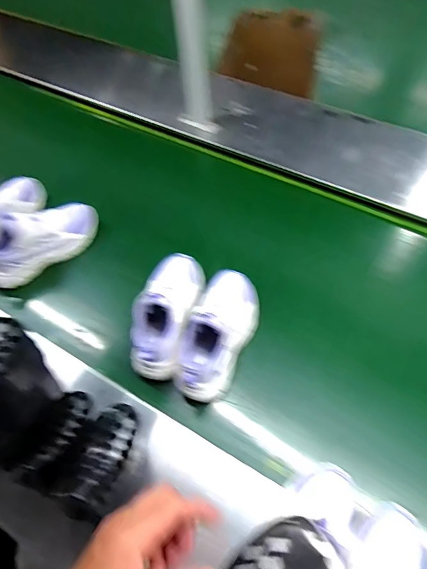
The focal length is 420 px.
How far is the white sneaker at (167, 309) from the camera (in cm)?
69.2
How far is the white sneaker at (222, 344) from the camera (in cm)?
67.1
